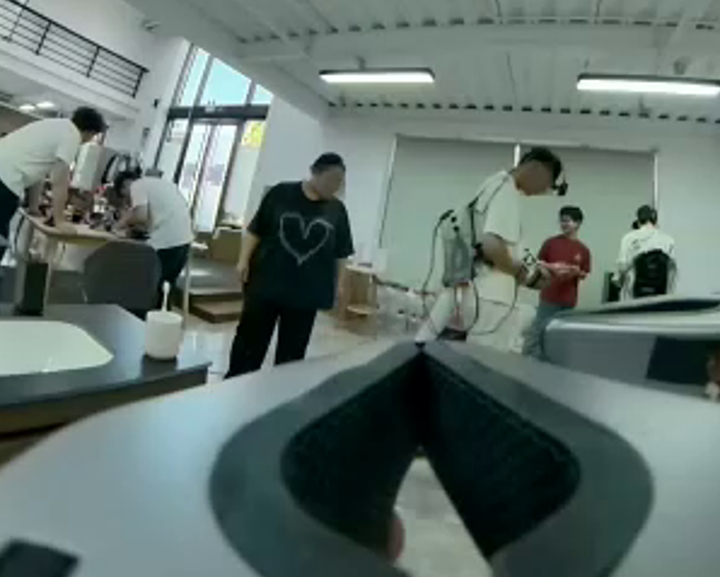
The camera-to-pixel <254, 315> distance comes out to six feet.
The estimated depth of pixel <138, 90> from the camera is fifteen feet.
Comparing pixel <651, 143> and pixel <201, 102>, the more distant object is pixel <201, 102>.
